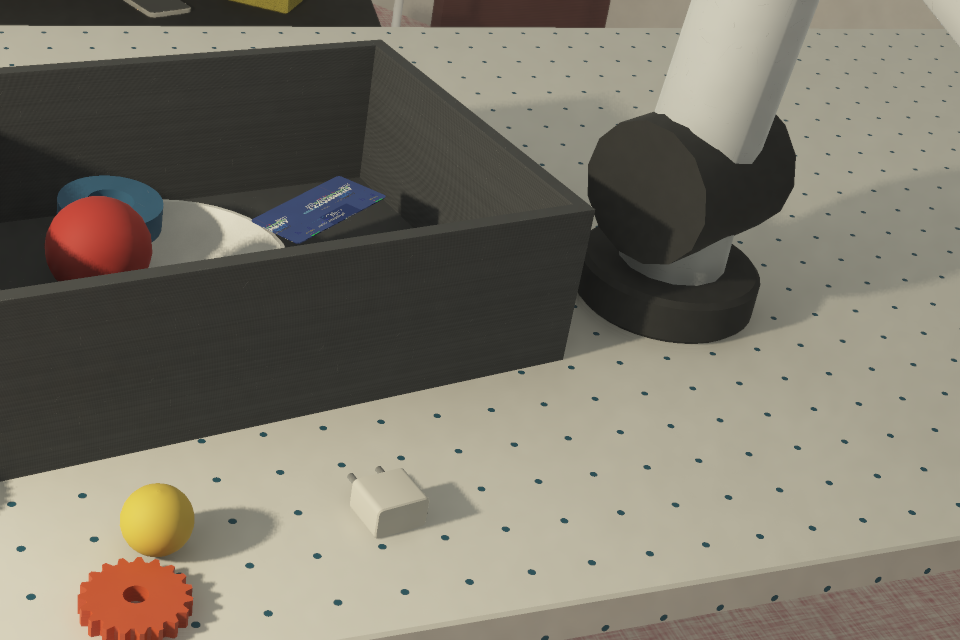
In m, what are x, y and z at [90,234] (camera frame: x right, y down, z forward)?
(-0.239, -0.052, 0.910)

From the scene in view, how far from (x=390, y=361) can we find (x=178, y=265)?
172mm

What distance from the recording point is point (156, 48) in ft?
4.64

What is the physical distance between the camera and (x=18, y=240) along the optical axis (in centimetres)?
106.7

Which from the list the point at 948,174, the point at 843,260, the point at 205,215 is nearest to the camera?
the point at 205,215

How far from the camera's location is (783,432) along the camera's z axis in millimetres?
1010

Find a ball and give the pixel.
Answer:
(157, 520)

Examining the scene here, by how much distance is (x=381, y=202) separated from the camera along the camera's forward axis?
1205 mm

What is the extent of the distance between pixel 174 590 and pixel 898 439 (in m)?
0.52

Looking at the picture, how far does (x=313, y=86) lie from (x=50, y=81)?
0.21 m

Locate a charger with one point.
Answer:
[388, 502]

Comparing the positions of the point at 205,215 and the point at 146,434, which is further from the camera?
the point at 205,215

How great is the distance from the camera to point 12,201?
1081 mm

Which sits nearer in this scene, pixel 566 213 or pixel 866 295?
pixel 566 213

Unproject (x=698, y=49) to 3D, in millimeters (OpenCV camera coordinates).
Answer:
(149, -184, 1008)

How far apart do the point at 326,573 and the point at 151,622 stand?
10.7 cm

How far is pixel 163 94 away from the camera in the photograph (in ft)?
3.61

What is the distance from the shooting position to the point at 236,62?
44.09 inches

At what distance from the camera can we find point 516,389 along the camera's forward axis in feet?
3.30
